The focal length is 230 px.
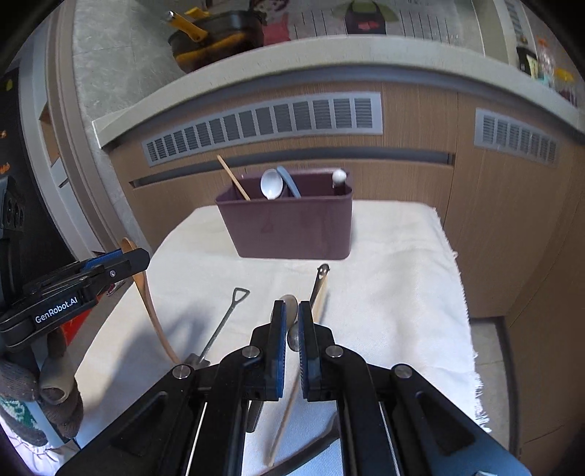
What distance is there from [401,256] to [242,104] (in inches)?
15.76

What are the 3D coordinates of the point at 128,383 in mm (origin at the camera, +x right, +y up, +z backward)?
(-214, -178, -197)

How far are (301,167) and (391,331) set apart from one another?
35.0cm

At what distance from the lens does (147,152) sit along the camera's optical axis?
0.493 m

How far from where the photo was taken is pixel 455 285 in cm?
24.0

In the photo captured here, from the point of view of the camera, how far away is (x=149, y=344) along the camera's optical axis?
0.248m

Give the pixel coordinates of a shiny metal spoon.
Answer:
(319,283)

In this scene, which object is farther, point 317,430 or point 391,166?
point 391,166

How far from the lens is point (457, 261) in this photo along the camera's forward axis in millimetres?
464

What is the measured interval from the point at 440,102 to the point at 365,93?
14.2 centimetres

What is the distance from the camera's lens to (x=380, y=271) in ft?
0.948

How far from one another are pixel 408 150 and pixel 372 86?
0.454 ft

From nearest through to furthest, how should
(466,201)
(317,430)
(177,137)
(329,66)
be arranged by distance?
(317,430), (329,66), (466,201), (177,137)

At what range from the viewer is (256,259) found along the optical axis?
1.164 feet

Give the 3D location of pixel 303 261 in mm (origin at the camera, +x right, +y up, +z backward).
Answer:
(18, -19, -335)

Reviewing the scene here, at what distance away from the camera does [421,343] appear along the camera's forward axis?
19.1 cm

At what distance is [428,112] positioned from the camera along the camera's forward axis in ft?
0.964

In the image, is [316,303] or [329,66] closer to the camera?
[316,303]
